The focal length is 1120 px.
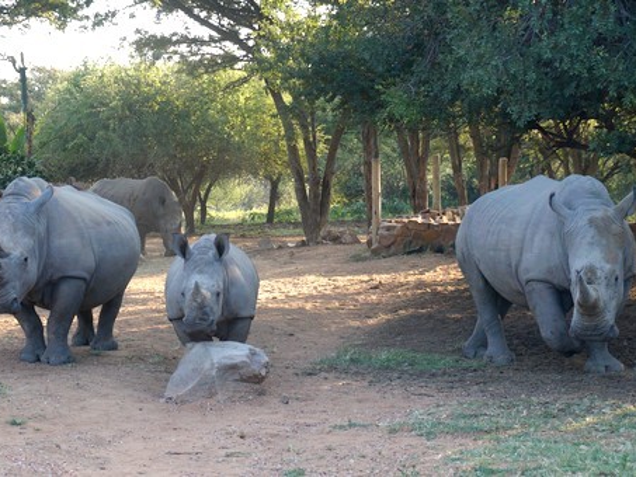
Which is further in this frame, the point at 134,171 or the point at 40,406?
the point at 134,171

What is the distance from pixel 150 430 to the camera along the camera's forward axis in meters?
7.56

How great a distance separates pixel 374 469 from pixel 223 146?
3103 centimetres

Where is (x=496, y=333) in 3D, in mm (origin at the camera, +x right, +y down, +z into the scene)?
(1665, 885, 10529)

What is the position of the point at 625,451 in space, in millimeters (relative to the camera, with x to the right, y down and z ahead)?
(1687, 1168, 6207)

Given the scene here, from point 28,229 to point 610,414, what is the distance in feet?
16.8

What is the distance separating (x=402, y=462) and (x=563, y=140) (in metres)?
7.84

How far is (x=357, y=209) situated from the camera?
48.9 meters

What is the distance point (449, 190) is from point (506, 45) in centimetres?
4045

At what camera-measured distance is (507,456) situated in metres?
6.18

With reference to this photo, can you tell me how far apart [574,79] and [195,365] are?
4727mm

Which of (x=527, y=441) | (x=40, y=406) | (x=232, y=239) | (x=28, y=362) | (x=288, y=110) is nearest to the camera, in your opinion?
(x=527, y=441)

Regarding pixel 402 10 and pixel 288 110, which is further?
pixel 288 110

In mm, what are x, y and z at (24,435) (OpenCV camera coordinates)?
(-1914, 1287, 7264)

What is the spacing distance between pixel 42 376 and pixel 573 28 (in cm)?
545

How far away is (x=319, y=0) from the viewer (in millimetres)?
20838

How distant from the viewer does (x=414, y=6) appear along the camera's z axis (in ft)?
41.3

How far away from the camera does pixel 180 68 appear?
30.0 m

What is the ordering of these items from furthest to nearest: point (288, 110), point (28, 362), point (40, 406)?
point (288, 110)
point (28, 362)
point (40, 406)

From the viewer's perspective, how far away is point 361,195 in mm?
52205

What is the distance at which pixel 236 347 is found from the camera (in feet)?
28.9

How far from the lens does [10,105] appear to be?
6330cm

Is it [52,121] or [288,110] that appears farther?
[52,121]
